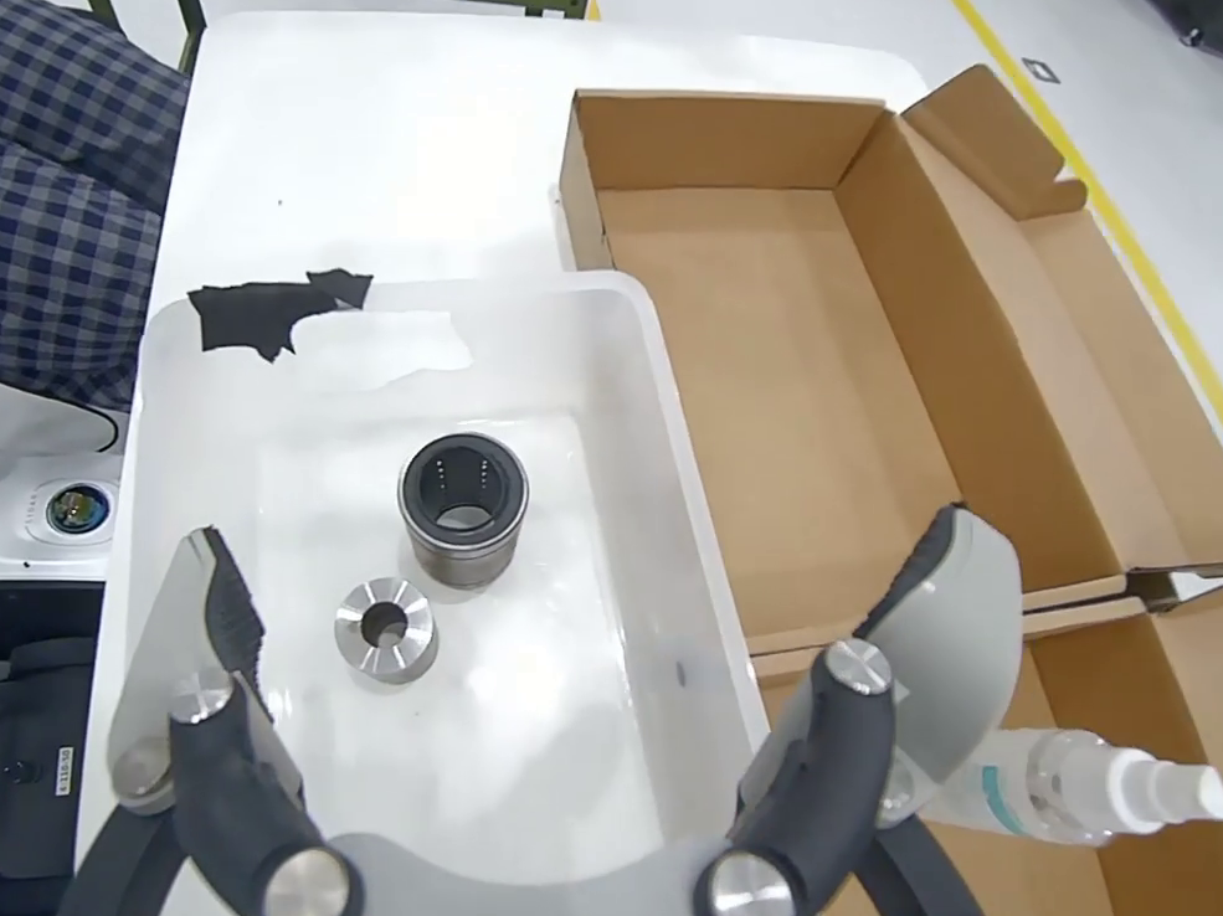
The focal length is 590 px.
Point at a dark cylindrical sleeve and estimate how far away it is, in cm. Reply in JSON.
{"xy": [464, 502], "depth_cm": 26.4}
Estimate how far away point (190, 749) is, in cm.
7.6
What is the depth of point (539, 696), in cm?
27.2
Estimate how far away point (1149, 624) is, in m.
0.249
